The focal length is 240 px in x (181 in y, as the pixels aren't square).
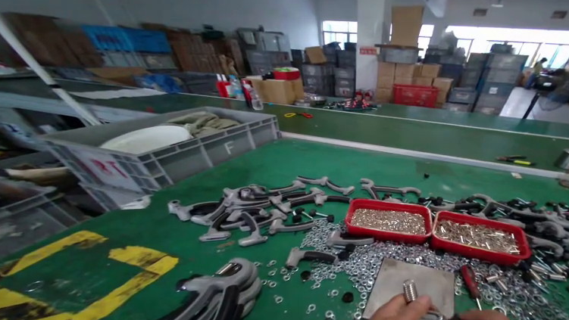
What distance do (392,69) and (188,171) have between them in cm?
389.3

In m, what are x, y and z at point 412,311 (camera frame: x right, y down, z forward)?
(0.138, 0.236, 0.218)

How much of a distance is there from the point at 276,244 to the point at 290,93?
1737 millimetres

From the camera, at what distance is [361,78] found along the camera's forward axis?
4.533m

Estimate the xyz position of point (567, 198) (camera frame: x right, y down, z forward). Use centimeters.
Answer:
(89.2, 15.4, 48.6)

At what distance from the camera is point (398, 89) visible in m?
3.153

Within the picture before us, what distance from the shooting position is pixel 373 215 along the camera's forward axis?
1.801 feet

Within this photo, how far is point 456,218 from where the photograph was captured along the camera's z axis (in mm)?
458

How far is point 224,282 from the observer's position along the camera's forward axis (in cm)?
40.5

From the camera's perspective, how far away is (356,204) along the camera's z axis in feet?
1.859

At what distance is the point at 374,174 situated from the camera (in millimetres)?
799

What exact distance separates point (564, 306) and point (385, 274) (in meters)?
0.343

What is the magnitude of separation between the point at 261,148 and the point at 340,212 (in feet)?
2.051

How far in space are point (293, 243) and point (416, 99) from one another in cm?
352.5

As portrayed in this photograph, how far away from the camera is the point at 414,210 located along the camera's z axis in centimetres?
52.1

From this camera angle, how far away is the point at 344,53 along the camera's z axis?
7.085 meters

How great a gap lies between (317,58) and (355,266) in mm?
4807

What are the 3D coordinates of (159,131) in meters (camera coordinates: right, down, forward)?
(-0.425, -0.131, 1.152)
